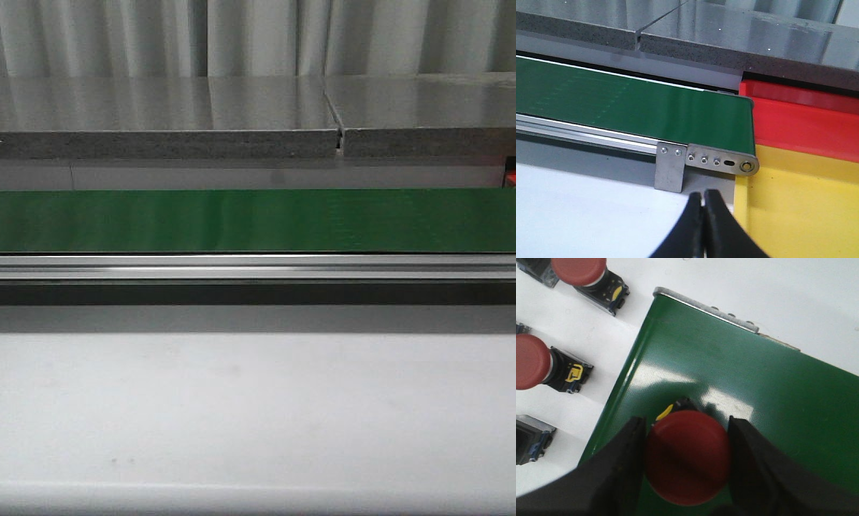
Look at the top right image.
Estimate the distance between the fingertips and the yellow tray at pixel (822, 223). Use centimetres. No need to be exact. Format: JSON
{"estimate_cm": 27}

